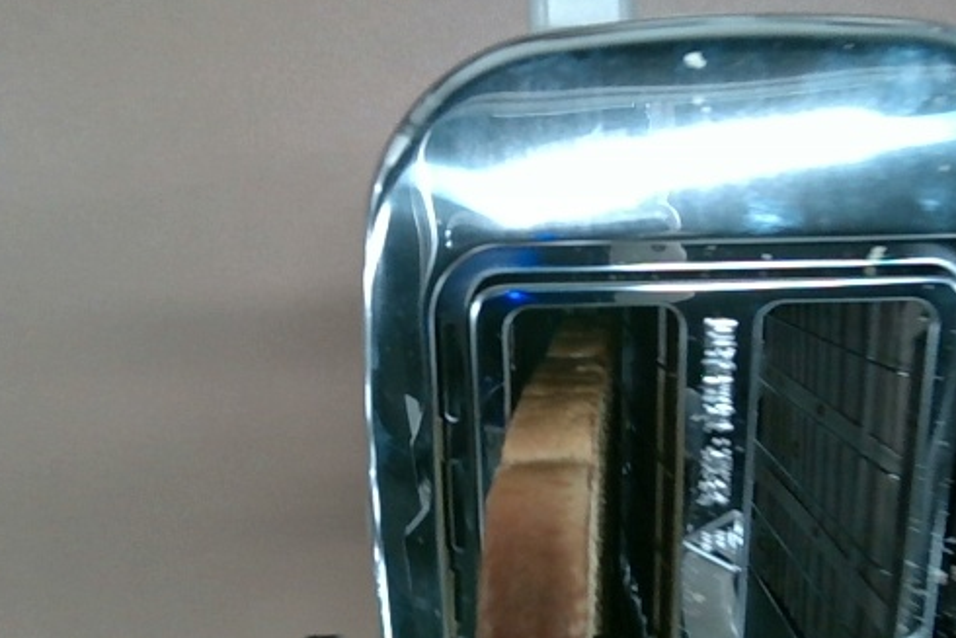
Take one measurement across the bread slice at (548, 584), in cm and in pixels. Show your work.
Actual size ≈ 2.0 cm
Edge pixels: (478, 582), (597, 587)
Size in the image = sqrt((597 - 478)^2 + (587 - 582)^2) = 119 px
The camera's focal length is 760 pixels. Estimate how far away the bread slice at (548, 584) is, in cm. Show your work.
Distance = focal length * actual size / size in the image = 760 * 2.0 / 119 = 12.8 cm
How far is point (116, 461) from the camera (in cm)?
36.0
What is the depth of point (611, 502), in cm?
18.3
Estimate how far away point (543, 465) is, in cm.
14.1
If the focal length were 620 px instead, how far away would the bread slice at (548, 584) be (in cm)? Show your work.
Distance = focal length * actual size / size in the image = 620 * 2.0 / 119 = 10.4 cm
